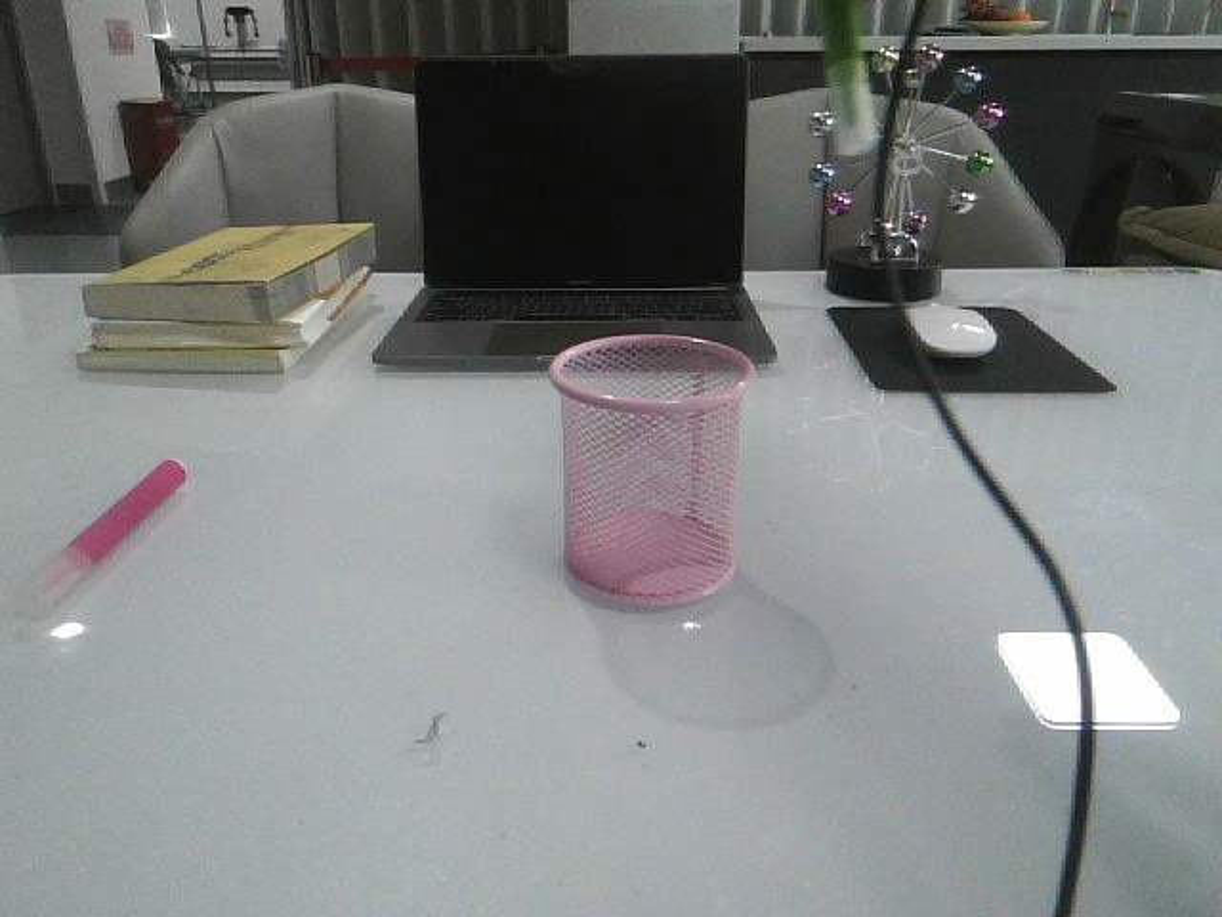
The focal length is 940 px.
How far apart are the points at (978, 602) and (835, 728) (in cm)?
11.6
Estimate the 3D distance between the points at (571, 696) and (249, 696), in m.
0.124
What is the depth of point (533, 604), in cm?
41.9
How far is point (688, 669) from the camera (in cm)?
37.5
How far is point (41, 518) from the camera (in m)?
0.493
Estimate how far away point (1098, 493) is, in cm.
50.8
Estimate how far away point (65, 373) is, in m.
0.696
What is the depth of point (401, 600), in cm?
42.1
